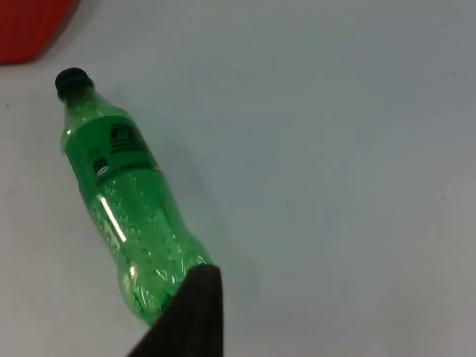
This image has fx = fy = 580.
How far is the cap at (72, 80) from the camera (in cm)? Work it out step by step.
Physical size ≈ 2.9 cm
Edge pixels: (55, 88), (87, 75)
Size in the image = √((87 − 55)² + (88 − 75)²) = 35 px
Distance = focal length × physical size ÷ size in the image = 580 × 2.9 ÷ 35 = 48.1 cm
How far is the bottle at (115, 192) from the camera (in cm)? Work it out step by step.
Physical size ≈ 5.5 cm
Edge pixels: (88, 208), (158, 169)
Size in the image = √((158 − 88)² + (208 − 169)²) = 80 px
Distance = focal length × physical size ÷ size in the image = 580 × 5.5 ÷ 80 = 39.9 cm
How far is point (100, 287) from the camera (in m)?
0.418
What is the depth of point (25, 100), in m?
0.537
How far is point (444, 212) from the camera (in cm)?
45.4
